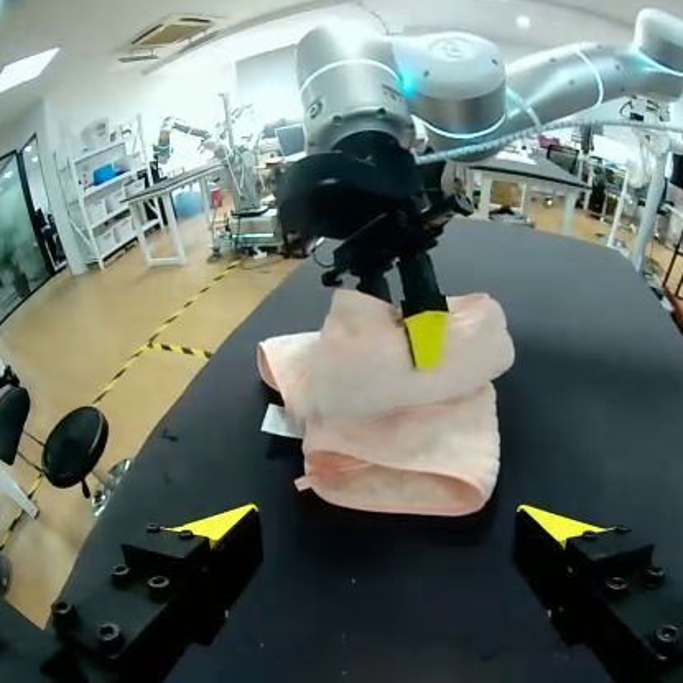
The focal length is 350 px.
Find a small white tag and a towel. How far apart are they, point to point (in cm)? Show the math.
Small white tag: at (278, 423), depth: about 31.4 cm
Towel: at (399, 440), depth: about 25.1 cm
Difference across the image: about 10.9 cm
Depth difference = 31.4 - 25.1 = 6.3 cm
Total distance = sqrt(difference across the image^2 + depth difference^2) = sqrt(10.9^2 + 6.3^2) = 12.6 cm
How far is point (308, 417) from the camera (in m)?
0.27
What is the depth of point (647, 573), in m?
0.06
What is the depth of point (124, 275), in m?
2.51
